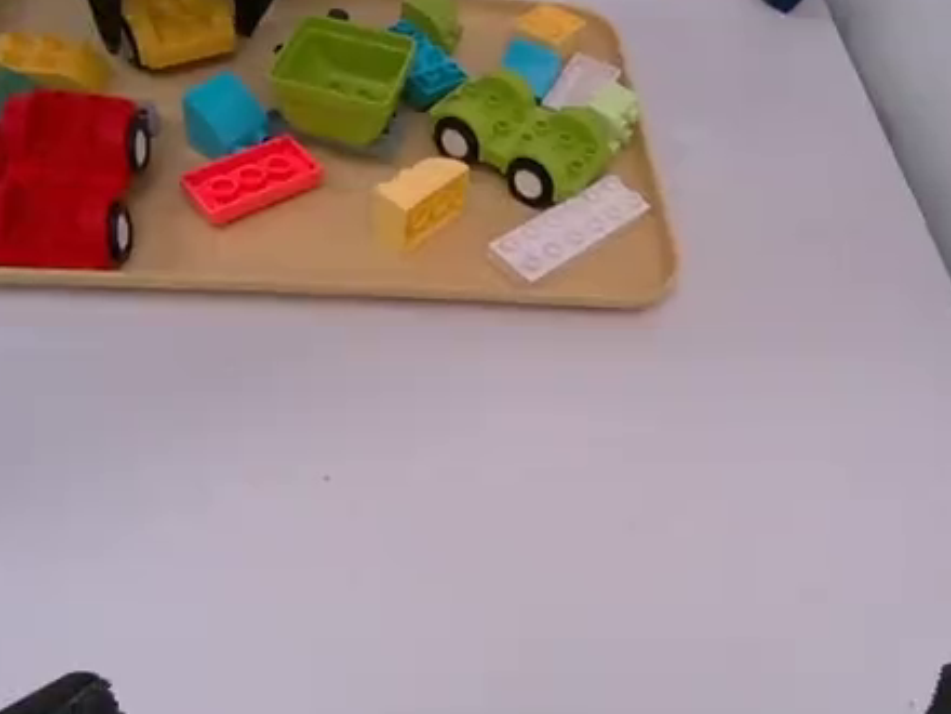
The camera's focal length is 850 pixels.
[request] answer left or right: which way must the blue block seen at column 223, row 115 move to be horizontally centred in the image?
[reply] Right.
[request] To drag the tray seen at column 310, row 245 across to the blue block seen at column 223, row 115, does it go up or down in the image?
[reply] Up.
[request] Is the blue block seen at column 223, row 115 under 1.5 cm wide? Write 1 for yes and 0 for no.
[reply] 0
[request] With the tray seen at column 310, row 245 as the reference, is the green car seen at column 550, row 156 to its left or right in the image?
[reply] Right.
